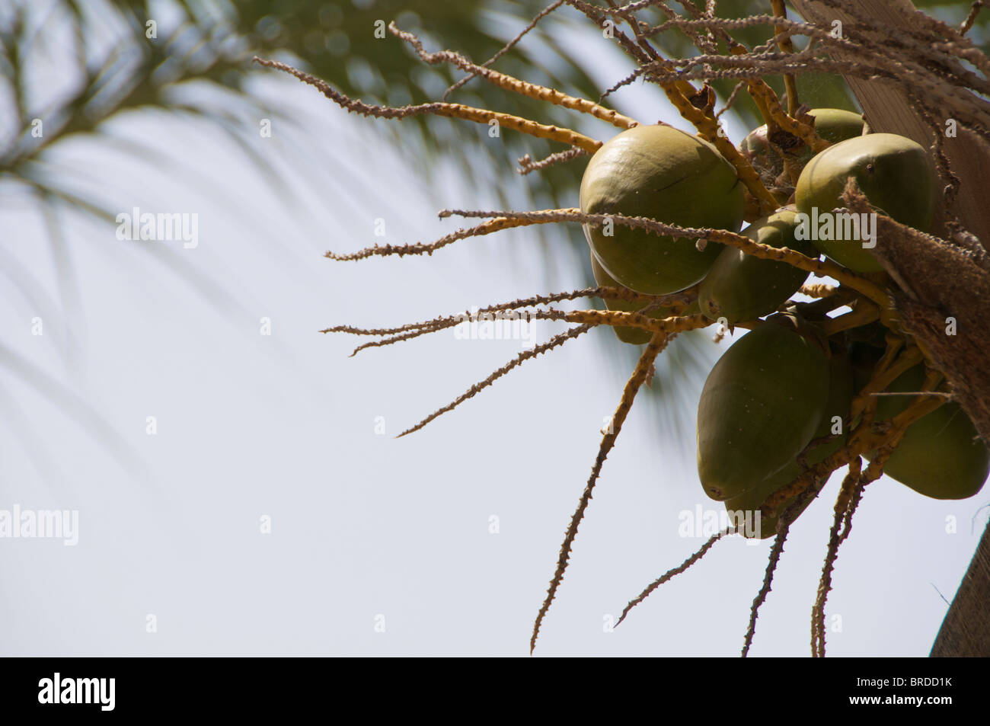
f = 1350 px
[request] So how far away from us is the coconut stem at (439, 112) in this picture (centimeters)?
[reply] Somewhere near 153.3 cm.
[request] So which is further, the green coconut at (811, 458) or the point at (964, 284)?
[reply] The green coconut at (811, 458).
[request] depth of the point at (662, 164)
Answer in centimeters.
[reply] 138.7 cm or so.
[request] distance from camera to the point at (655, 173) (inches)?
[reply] 54.4 in from the camera.
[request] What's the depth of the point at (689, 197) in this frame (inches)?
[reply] 54.7 in from the camera.
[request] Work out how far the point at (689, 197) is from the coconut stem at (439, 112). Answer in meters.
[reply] 0.322 m
